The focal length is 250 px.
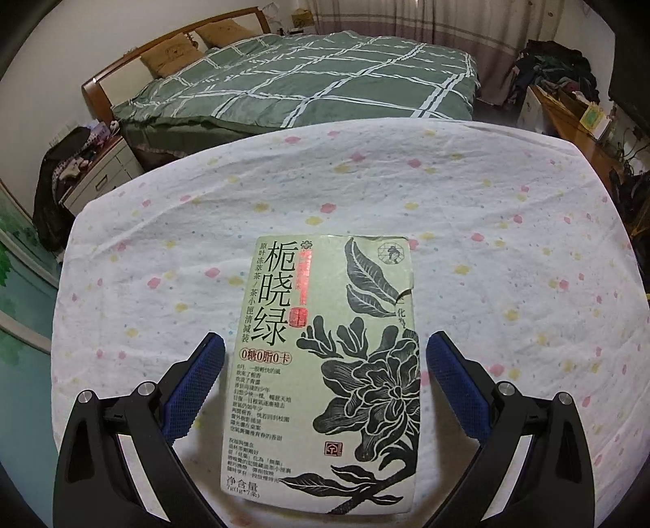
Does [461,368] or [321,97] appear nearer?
[461,368]

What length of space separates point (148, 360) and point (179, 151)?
3.801 feet

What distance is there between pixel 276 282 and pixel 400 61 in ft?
4.21

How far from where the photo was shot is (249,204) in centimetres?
16.0

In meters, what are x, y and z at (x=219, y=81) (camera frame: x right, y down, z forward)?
(-0.535, -0.971, 0.949)

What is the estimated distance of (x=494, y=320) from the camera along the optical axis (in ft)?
0.37

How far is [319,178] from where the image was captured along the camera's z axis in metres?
0.16

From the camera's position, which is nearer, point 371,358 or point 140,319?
point 371,358

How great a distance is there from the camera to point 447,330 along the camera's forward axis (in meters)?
0.11

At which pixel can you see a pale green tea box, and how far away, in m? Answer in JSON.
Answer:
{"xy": [329, 366], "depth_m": 0.084}

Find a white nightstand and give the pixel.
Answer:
(102, 171)

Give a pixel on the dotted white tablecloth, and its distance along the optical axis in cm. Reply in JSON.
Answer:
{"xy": [508, 228], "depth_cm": 13.8}

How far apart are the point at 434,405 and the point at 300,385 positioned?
66 millimetres

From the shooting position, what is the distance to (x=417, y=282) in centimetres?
12.8

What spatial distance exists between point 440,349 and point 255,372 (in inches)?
3.00

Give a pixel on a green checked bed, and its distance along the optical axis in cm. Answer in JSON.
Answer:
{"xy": [309, 77], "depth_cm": 77.0}

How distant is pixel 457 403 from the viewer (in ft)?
0.24

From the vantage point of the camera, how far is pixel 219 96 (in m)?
0.79

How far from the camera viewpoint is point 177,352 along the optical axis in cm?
11.9

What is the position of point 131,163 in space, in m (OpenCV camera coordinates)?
(-1.266, -0.695, 1.188)

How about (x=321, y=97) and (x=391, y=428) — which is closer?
(x=391, y=428)
